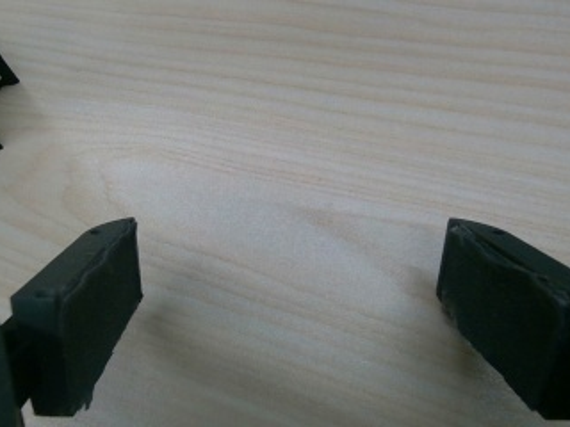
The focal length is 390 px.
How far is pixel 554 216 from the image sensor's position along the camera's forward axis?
116mm

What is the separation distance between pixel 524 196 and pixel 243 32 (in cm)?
11.9

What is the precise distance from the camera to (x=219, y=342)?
0.328 ft

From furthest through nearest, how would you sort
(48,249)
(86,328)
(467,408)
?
1. (48,249)
2. (467,408)
3. (86,328)

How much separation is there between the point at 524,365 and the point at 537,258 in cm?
1.8

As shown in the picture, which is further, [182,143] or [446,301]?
[182,143]

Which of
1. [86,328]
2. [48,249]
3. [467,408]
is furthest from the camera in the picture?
[48,249]

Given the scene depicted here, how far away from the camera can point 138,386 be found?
0.094 metres

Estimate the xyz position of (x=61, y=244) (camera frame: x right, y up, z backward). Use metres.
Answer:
(-0.069, -0.010, -0.114)

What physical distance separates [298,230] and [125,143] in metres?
0.069

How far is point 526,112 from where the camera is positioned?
0.135 meters

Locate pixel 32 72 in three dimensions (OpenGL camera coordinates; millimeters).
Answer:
(-105, 59, -152)

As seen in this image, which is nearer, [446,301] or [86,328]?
[86,328]

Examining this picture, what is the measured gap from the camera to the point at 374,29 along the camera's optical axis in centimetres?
15.8

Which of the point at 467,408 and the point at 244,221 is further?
the point at 244,221

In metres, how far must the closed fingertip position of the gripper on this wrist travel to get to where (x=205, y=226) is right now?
0.024

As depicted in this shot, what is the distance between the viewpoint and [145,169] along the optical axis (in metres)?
0.127

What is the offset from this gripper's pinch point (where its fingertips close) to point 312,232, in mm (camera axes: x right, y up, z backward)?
(8, 1, -2)

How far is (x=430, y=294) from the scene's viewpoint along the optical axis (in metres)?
0.106

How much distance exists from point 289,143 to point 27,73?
0.115m

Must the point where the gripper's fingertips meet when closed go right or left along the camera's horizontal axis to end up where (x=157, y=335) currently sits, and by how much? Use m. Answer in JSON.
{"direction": "left", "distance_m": 0.034}

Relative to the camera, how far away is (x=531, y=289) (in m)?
0.066

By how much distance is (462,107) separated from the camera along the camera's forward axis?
137 mm

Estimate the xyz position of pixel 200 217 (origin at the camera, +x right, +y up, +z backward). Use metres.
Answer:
(-0.026, -0.001, -0.118)

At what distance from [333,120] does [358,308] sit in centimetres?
6.6

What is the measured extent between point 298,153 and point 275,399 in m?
0.074

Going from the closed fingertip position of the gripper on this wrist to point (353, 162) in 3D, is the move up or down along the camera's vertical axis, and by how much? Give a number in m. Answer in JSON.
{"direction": "up", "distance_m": 0.023}
